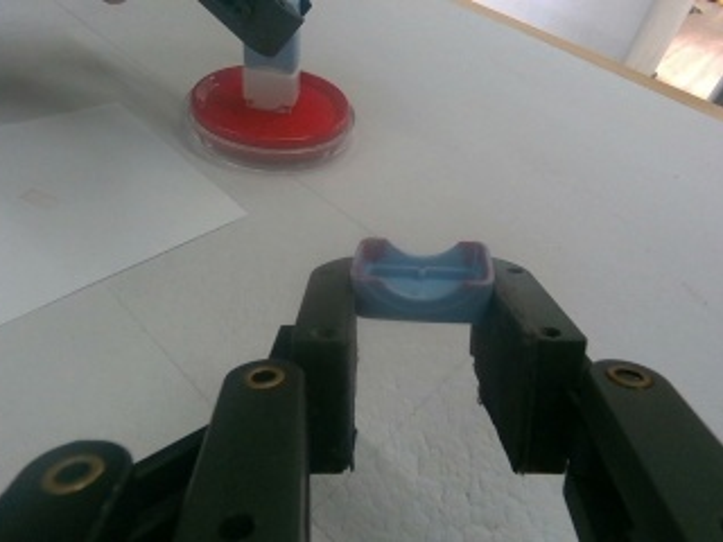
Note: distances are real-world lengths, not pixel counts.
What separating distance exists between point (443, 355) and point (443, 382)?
1.1cm

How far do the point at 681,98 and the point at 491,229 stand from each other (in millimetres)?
328

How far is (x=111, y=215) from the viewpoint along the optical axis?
18.6cm

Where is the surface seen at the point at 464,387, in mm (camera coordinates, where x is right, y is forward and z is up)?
(33, 155, -37)

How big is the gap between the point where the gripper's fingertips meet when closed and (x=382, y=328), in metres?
0.057

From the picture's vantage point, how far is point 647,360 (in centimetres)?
17.4

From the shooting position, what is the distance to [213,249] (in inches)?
7.18

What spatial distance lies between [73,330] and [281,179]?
0.104 m

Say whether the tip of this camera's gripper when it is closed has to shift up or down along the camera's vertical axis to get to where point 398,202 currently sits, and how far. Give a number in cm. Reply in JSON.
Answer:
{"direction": "up", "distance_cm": 3.7}

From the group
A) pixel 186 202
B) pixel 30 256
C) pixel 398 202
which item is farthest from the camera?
pixel 398 202

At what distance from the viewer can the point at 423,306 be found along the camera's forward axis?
0.265 feet

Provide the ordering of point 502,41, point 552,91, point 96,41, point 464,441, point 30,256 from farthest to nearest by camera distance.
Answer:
point 502,41 → point 552,91 → point 96,41 → point 30,256 → point 464,441

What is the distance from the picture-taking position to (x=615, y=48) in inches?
57.35

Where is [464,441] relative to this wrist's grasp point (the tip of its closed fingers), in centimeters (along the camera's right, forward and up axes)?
(1.9, 3.0, -4.3)

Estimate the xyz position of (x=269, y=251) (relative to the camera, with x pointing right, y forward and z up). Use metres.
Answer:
(-0.034, 0.185, 0.007)

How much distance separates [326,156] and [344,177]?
0.052 feet

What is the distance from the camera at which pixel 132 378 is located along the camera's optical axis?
0.142 m

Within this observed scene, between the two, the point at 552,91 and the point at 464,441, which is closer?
the point at 464,441

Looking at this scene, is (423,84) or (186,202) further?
(423,84)

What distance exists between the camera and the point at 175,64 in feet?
0.914

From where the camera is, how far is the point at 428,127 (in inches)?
10.69

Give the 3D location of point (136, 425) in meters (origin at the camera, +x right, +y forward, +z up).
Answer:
(-0.060, 0.132, -0.041)

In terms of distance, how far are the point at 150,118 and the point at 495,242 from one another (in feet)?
0.564

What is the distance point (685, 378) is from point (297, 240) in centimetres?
15.0

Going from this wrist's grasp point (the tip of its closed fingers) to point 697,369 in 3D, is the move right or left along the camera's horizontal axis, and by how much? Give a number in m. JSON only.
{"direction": "right", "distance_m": 0.111}

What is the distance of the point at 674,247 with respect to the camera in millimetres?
226
